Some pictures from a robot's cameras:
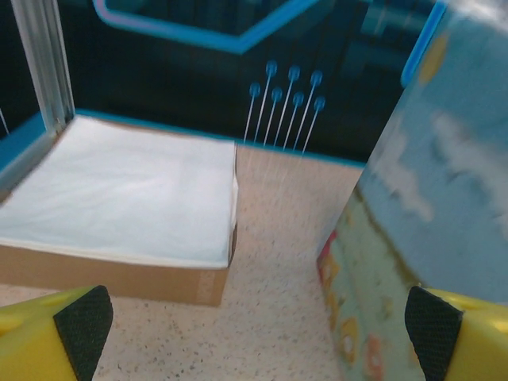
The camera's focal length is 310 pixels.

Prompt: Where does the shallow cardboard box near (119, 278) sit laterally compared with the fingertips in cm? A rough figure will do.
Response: Measured sideways from the fingers, the position of the shallow cardboard box near (119, 278) is 12 centimeters to the left.

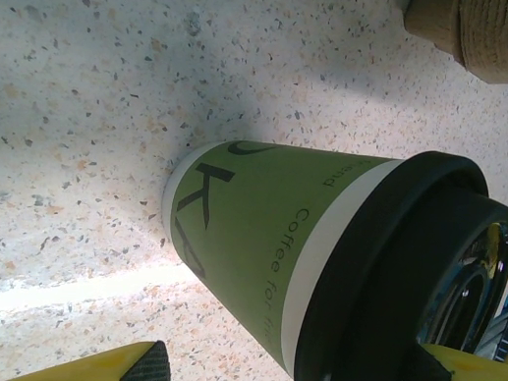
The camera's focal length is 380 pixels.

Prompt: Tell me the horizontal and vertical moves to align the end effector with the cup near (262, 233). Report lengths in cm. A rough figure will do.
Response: For the TCP to aim directly at the cup near (262, 233), the required in-plane correction is 1 centimeter to the left and 2 centimeters up.

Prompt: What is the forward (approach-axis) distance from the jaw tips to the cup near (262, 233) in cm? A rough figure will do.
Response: The forward offset of the cup near (262, 233) from the gripper's fingertips along the gripper's axis is 3 centimeters.

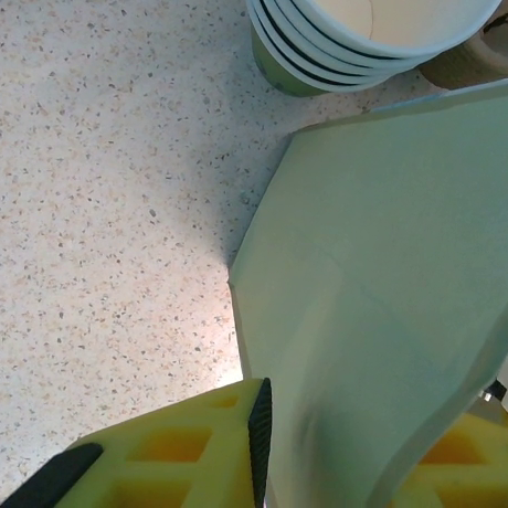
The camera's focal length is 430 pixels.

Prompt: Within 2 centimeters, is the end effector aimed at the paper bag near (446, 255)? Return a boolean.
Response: false

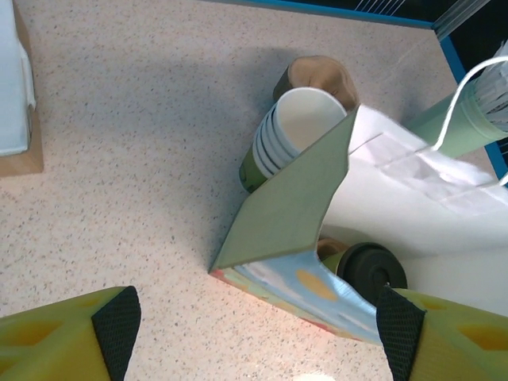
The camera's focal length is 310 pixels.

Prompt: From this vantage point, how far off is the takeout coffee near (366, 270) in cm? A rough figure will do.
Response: The camera sees the takeout coffee near (366, 270) at a depth of 34 centimeters.

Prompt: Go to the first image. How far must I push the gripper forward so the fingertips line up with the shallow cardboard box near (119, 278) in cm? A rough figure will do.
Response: Only counting the approach direction, the shallow cardboard box near (119, 278) is forward of the fingertip plane by 13 centimeters.

